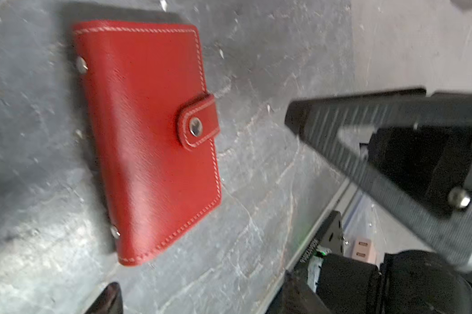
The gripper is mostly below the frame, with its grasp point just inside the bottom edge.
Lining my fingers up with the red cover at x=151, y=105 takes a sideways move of 25 millimetres to the left.
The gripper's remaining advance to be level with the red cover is 75 millimetres.
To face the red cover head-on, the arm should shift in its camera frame up.
